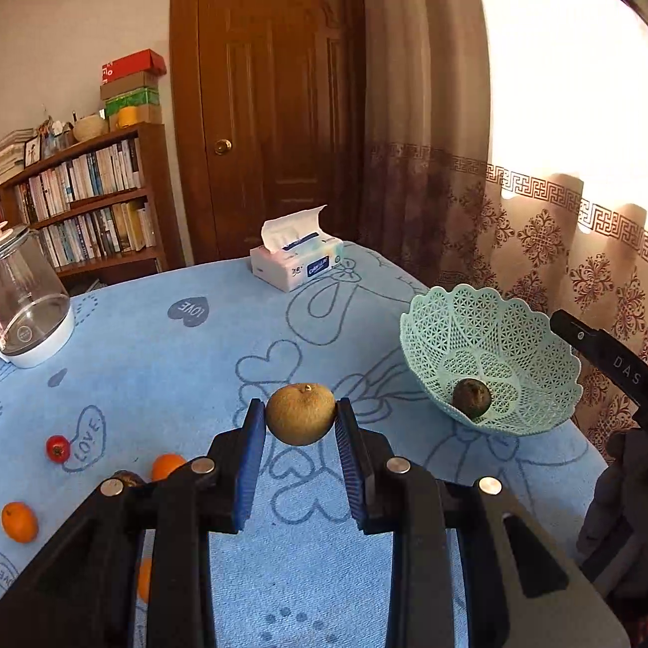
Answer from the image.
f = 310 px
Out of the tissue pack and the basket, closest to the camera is the basket.
